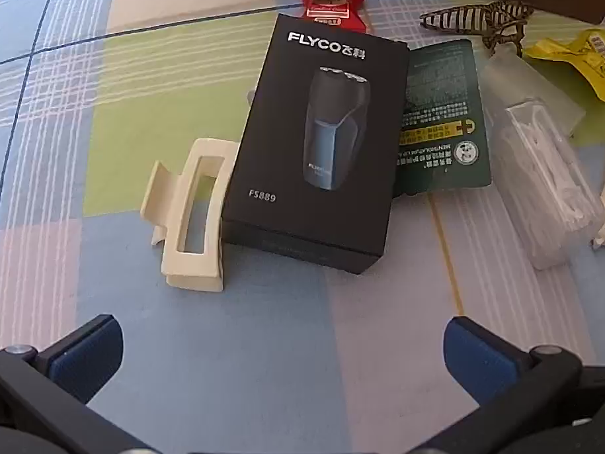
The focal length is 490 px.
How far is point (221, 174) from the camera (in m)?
0.278
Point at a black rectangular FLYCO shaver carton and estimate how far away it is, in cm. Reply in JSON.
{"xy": [316, 149], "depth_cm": 24.6}
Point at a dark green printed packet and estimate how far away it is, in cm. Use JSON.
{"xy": [442, 116], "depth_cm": 28.3}
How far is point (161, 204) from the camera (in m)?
0.270
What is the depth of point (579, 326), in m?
0.243
